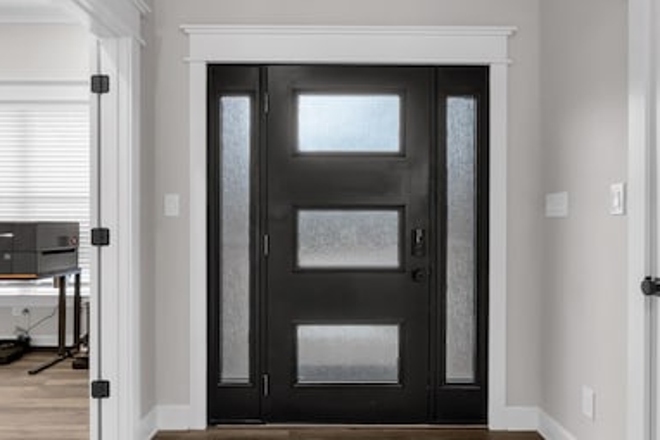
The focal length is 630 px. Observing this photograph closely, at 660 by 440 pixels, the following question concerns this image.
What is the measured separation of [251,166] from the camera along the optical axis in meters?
3.35

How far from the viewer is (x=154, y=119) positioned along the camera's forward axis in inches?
129

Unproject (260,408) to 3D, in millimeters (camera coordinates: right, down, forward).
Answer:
(-369, 1000, 3352)

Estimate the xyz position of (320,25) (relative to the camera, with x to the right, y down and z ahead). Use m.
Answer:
(-0.05, -1.01, 3.29)

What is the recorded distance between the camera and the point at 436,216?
10.9 feet

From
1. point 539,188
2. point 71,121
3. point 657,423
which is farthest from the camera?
point 71,121

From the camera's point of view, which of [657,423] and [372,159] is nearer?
[657,423]

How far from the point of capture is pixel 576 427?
2787 millimetres

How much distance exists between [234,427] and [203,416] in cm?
17

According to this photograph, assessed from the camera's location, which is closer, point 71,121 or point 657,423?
point 657,423

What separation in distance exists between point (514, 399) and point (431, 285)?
0.74 m

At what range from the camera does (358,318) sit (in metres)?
3.36

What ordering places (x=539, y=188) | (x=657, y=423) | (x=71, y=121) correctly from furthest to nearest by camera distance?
(x=71, y=121) → (x=539, y=188) → (x=657, y=423)

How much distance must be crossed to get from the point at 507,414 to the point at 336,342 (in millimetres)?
973

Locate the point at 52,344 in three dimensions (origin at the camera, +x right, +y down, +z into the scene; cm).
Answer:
(-236, 106, 542)

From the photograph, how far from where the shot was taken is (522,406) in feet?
10.8

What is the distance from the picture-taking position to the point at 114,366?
2.95 m

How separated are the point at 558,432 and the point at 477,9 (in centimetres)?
216

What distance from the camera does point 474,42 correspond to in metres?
3.28

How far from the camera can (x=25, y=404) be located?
12.6ft

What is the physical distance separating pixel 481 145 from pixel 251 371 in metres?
1.71

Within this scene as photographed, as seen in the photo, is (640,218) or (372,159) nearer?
(640,218)

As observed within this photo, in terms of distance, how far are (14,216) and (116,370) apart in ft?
10.4
